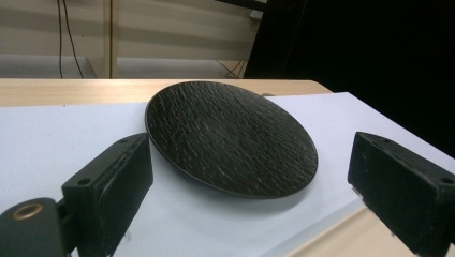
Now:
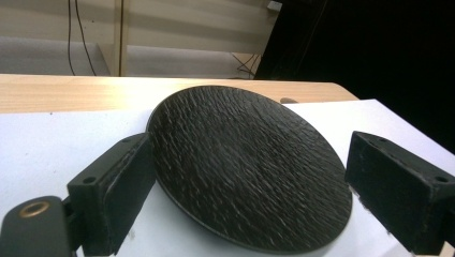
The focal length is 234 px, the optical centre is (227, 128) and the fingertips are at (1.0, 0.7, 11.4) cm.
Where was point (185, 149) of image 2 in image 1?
[178, 130]
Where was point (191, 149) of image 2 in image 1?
[183, 130]
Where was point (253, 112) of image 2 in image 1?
[235, 102]
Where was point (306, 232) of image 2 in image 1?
[278, 186]
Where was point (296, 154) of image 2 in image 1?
[273, 134]
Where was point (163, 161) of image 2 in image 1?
[160, 136]
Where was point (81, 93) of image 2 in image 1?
[79, 93]
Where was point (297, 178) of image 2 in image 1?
[273, 151]
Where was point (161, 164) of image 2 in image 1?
[159, 138]
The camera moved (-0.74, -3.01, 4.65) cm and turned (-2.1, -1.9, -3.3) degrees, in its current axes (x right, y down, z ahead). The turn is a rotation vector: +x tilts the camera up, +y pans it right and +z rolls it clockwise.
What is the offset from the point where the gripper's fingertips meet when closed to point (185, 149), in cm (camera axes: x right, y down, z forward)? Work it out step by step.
In image 1: (178, 130)
Lens distortion: small
Without the rotation = (178, 130) rotated by (2.1, 1.9, 3.3) degrees = (186, 119)
Disparity in y = 119 - 149 = -30 px
Pixels from centre = 119 - 128 = -9 px
Depth = (focal length * move down - pixels from centre * move ahead) / disparity = (234 * (-3.01) - (-9) * 4.65) / (-30) = (-704.34 - (-41.85)) / (-30) = -662.49 / (-30) = 22.1 cm
Right of the camera = (x - centre x) * depth / focal length = (185 - 227) * 22.1 / 234 = -4.0 cm
Down from the camera = (y - centre y) * depth / focal length = (149 - 128) * 22.1 / 234 = 2.0 cm
Offset = (right, down, depth) - fingertips = (-4.0, 2.0, 22.1) - (1.0, 0.7, 11.4) = (-5.0, 1.3, 10.7) cm
Between the fingers? no
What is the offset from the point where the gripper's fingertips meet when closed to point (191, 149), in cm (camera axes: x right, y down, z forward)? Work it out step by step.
In image 1: (183, 130)
Lens distortion: small
Without the rotation = (183, 130) rotated by (2.1, 1.9, 3.3) degrees = (191, 119)
Disparity in y = 119 - 149 = -30 px
Pixels from centre = 119 - 128 = -9 px
Depth = (focal length * move down - pixels from centre * move ahead) / disparity = (234 * (-3.01) - (-9) * 4.65) / (-30) = (-704.34 - (-41.85)) / (-30) = -662.49 / (-30) = 22.1 cm
Right of the camera = (x - centre x) * depth / focal length = (191 - 227) * 22.1 / 234 = -3.4 cm
Down from the camera = (y - centre y) * depth / focal length = (149 - 128) * 22.1 / 234 = 2.0 cm
Offset = (right, down, depth) - fingertips = (-3.4, 2.0, 22.1) - (1.0, 0.7, 11.4) = (-4.4, 1.3, 10.7) cm
Between the fingers? no
